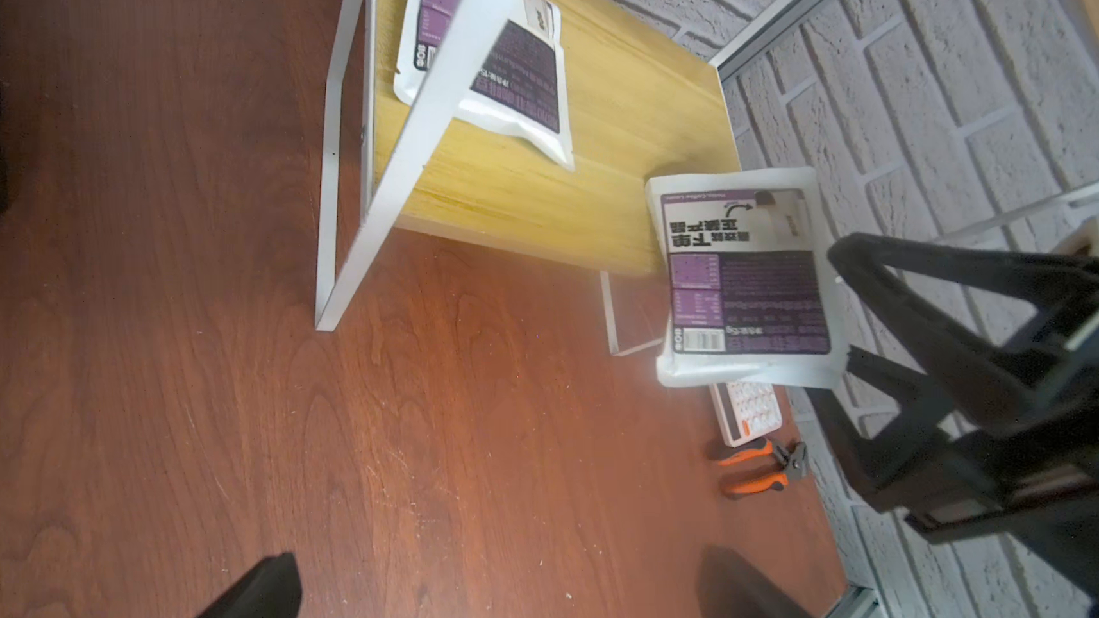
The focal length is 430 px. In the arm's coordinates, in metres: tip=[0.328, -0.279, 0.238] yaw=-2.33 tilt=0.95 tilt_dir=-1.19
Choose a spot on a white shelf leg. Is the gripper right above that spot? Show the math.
White shelf leg: pixel (488, 15)
Where the gripper would land: (326, 519)
Offset right in the image: about -0.023 m, ignoring height (the point only appears right of the landing spot because of the viewpoint)
Offset up in the image: about 0.106 m
Image right, in the arm's axes = (cos(yaw), sin(yaw)) = (cos(-2.33), sin(-2.33)) = (-0.688, -0.725)
Image up, in the arm's axes = (-sin(yaw), cos(yaw)) = (0.725, -0.688)
Move = offset right * image right + offset up * image up = -0.023 * (-0.688, -0.725) + 0.106 * (0.725, -0.688) = (0.093, -0.056) m
New position = tip + move = (0.328, -0.279) + (0.093, -0.056) = (0.421, -0.335) m
Length of the move = sqrt(0.093^2 + (-0.056)^2) = 0.109 m
Lined up (within 0.02 m)? 0.109 >= 0.02, so no
